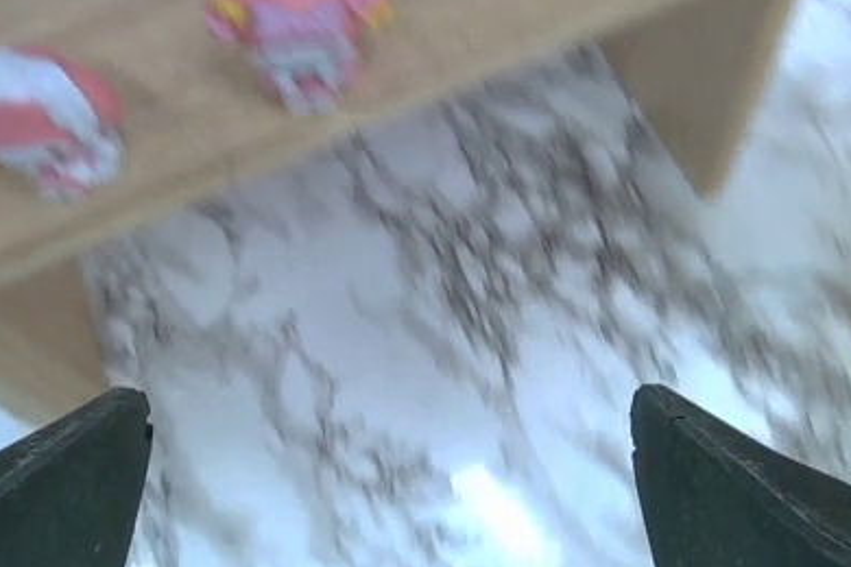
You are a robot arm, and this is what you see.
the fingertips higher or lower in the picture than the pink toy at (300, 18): lower
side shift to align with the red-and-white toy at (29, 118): 116 mm to the left
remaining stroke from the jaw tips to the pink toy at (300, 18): 159 mm
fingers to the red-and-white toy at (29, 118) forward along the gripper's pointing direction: 134 mm
